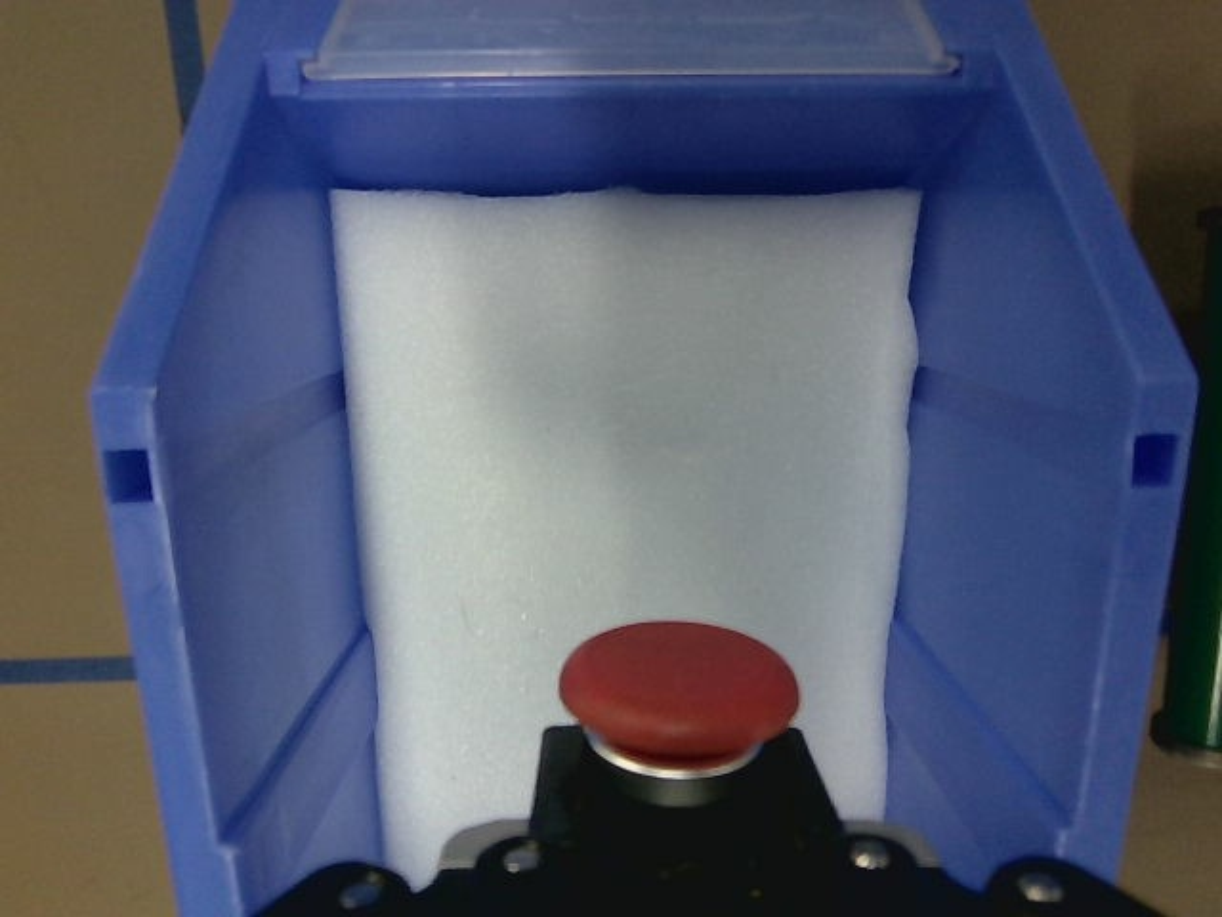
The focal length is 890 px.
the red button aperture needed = 39 mm.
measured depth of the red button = 140 mm.
